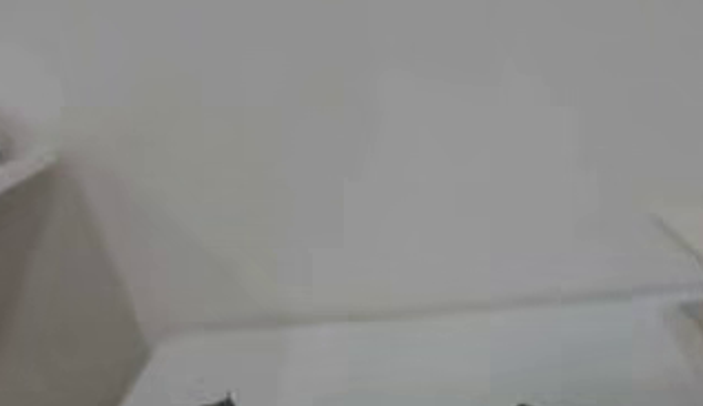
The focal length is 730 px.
closest to cam between the spot at <497, 333> and the spot at <67, 351>? Reply in plain English. The closer one is the spot at <497, 333>.
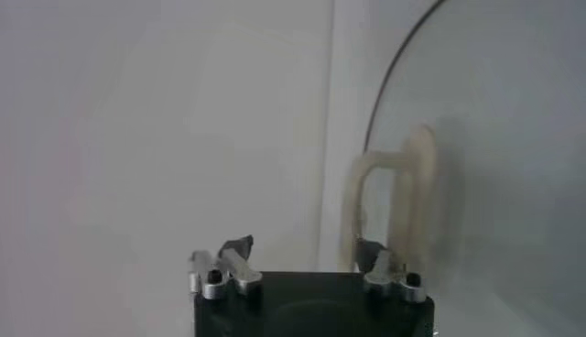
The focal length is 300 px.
closest to cam between the spot at <497, 169> and the spot at <236, 57>? Reply in plain English. The closer one is the spot at <497, 169>.
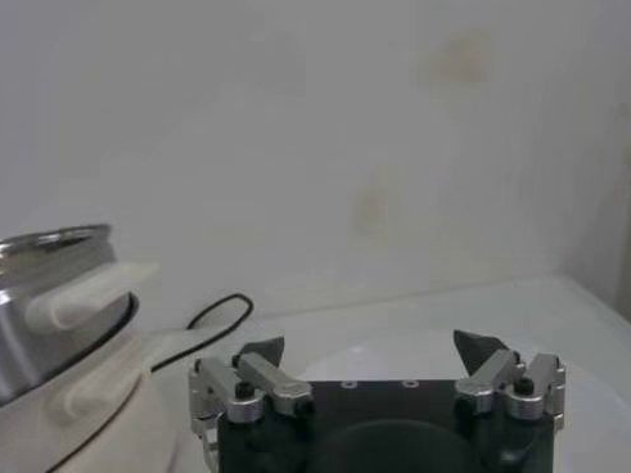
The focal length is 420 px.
closest to cam between the steamer at <7, 315> and the plate at <424, 350>? Reply in plain English. The closer one is the steamer.
